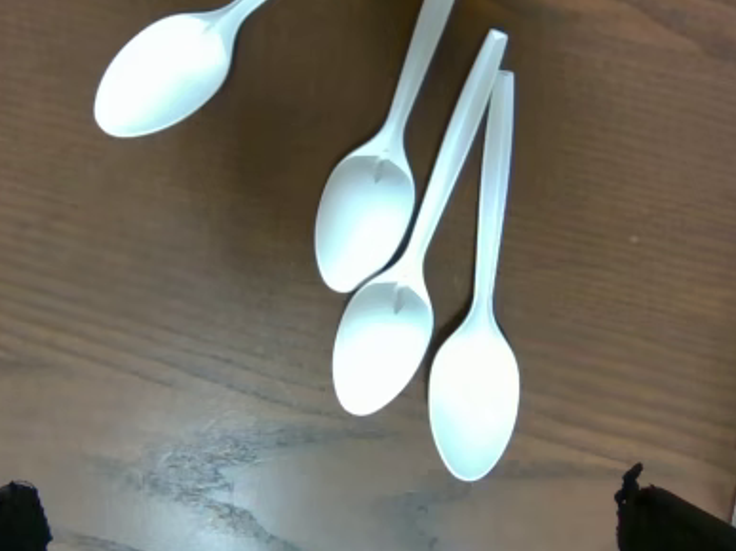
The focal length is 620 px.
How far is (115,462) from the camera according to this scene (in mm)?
249

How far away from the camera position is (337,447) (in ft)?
0.852

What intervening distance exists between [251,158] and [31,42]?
0.101m

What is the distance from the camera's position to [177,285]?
25.2 cm

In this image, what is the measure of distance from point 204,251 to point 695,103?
0.717ft

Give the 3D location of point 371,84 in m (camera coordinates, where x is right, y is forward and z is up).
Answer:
(0.001, 0.261, 0.079)

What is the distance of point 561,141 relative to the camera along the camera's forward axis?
10.64 inches

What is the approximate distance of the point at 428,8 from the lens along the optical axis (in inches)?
10.34

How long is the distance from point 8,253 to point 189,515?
5.23 inches

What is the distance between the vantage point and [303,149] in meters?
0.258

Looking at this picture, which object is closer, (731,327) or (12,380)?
(12,380)

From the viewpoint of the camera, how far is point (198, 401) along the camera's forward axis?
0.253 m

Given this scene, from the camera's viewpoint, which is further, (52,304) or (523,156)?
(523,156)

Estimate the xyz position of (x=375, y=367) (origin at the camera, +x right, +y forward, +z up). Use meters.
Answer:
(0.003, 0.257, -0.038)

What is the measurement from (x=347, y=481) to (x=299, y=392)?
0.143 ft

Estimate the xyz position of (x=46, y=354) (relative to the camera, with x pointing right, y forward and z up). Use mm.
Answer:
(-134, 246, -33)

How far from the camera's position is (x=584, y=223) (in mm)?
271

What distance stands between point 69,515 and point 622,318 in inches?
9.86

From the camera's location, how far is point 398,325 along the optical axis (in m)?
0.256

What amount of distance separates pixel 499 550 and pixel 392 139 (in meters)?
0.182

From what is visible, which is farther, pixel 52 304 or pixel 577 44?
pixel 577 44
